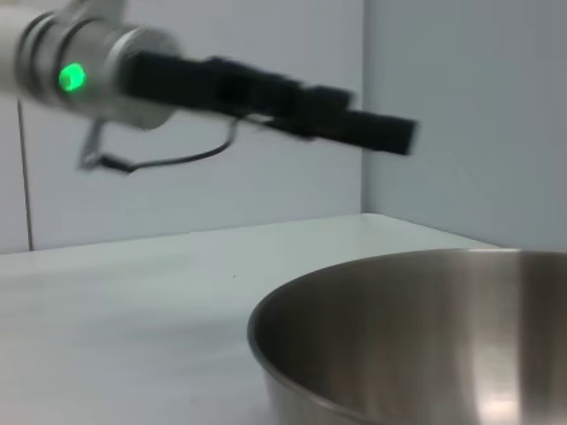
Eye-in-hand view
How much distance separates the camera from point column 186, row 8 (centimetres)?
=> Maybe 87.4 centimetres.
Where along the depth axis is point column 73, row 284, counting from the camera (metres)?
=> Looks like 0.714 metres.
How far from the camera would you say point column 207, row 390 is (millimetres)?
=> Depth: 472 millimetres.
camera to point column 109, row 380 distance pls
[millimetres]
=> 491 millimetres from the camera.
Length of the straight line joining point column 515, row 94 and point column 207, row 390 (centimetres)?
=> It comes to 45.6 centimetres.
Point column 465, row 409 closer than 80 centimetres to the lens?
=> Yes
